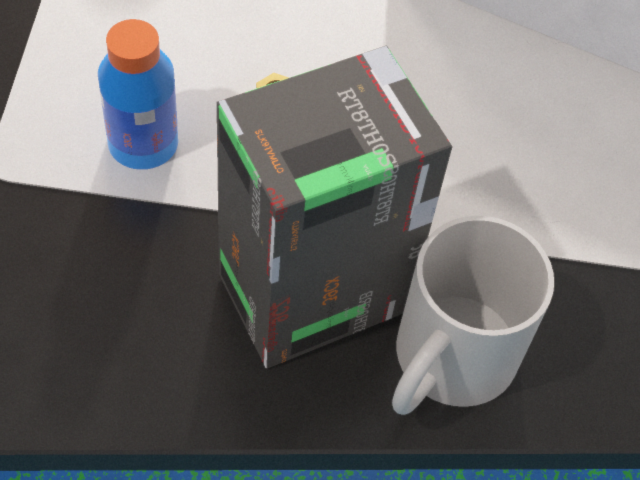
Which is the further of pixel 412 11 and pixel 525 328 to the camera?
pixel 412 11

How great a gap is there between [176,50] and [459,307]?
0.866ft

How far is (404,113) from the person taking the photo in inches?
22.52

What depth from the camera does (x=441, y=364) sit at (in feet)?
2.106

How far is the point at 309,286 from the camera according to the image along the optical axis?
2.025ft

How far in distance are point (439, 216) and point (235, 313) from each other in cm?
14.5

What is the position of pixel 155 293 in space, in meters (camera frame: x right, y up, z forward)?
(-0.098, -0.032, 0.703)

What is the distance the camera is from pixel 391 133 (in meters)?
0.565

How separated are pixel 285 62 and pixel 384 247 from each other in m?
0.227

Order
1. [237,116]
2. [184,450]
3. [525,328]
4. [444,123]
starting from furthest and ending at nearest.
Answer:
[444,123], [184,450], [525,328], [237,116]

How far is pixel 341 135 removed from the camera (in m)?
0.563

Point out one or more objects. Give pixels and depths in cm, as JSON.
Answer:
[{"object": "box", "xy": [325, 201], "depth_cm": 55.2}]

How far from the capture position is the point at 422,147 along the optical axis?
0.562 m

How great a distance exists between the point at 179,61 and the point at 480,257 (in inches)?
10.18

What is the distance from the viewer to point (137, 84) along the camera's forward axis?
2.244 ft

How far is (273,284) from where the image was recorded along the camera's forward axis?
597 millimetres

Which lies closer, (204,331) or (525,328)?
(525,328)

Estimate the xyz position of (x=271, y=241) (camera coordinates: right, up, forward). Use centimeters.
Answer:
(-2.3, -0.1, 56.5)
